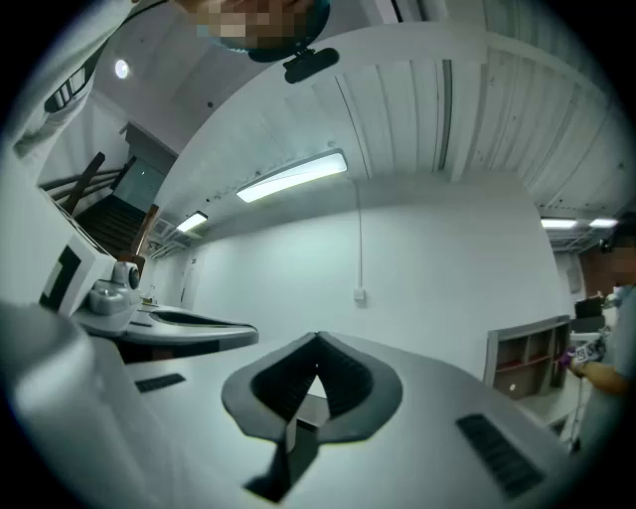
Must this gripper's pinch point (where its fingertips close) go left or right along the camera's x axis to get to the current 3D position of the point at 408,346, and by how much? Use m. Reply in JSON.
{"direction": "right", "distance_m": 0.663}

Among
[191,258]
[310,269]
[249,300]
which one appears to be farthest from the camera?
[191,258]

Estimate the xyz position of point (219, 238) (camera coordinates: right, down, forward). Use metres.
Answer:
(-1.873, -0.360, 2.503)

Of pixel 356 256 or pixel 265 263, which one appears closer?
pixel 356 256

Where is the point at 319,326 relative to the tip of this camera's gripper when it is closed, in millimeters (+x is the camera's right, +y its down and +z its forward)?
(8, 549, 1134)

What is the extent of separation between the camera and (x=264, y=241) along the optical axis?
6.235ft

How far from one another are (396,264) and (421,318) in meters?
0.462

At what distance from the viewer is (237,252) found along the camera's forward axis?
6.871ft

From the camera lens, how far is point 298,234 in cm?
168.9

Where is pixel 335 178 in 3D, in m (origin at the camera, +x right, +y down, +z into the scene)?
(0.180, -0.888, 1.575)

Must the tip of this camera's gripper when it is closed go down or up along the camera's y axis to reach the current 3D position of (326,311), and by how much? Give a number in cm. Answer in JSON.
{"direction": "down", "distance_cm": 41.9}

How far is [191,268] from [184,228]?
3.299 ft

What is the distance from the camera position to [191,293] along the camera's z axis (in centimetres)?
239.4

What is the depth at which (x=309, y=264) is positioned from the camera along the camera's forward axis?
1492mm

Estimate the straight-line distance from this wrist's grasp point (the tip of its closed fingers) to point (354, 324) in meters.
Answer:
1.173

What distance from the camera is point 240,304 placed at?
1.713 m

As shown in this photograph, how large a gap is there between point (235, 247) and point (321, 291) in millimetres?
1634

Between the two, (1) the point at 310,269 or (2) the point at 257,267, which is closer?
(1) the point at 310,269

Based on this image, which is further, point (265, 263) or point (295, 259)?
point (265, 263)

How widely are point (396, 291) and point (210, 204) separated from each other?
2.840m

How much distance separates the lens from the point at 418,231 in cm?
115.1

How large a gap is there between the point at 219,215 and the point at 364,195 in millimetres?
2480

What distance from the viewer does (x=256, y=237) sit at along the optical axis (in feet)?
6.572

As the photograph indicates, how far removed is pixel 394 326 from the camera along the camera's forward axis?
1.008 meters

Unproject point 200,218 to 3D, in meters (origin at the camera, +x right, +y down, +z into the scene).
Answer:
(-1.788, -0.588, 1.881)

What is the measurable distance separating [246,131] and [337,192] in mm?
1120

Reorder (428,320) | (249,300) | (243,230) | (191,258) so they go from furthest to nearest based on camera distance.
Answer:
(191,258) → (243,230) → (249,300) → (428,320)
